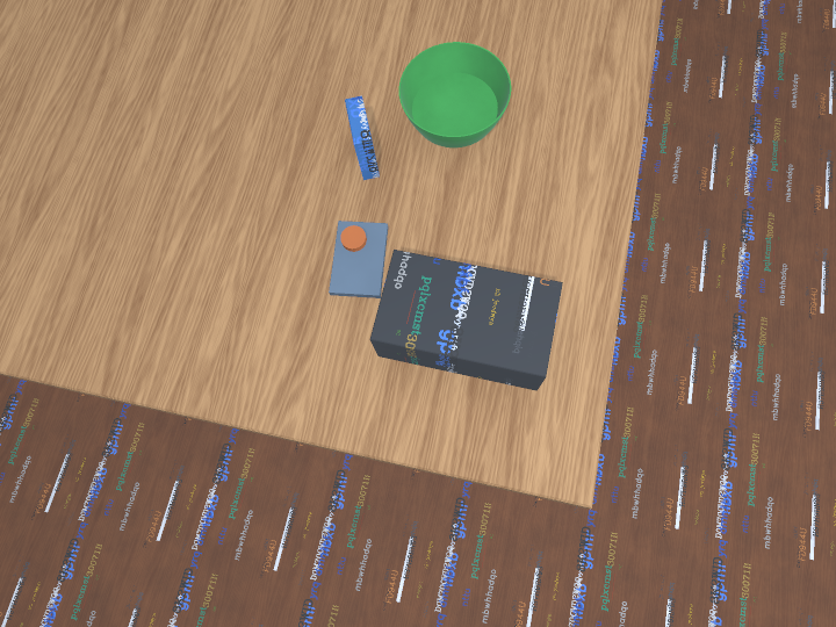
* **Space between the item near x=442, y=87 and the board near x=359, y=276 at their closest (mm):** 95
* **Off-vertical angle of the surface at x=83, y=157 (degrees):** 90
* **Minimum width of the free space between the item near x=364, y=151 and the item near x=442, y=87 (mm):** 36
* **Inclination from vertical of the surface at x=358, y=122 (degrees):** 90
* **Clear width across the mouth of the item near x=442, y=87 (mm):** 108
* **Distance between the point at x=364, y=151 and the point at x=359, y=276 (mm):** 117
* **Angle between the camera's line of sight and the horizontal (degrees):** 72
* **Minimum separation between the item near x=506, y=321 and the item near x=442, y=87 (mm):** 133
